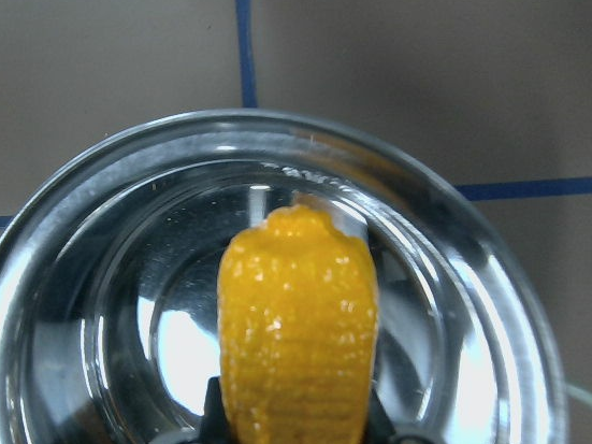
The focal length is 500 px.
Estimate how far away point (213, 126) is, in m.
0.188
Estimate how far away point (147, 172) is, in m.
0.204
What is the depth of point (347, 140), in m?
0.150
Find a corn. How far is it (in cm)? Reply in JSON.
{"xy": [297, 284], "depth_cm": 12.7}
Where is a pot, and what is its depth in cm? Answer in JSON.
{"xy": [89, 344], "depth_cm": 26.3}
